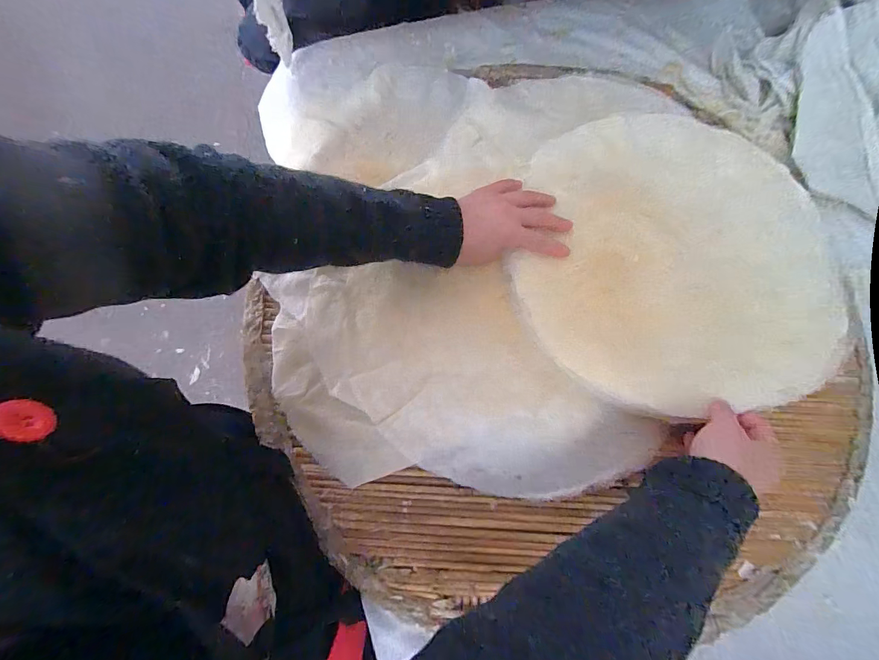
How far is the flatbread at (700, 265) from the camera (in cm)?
43.0
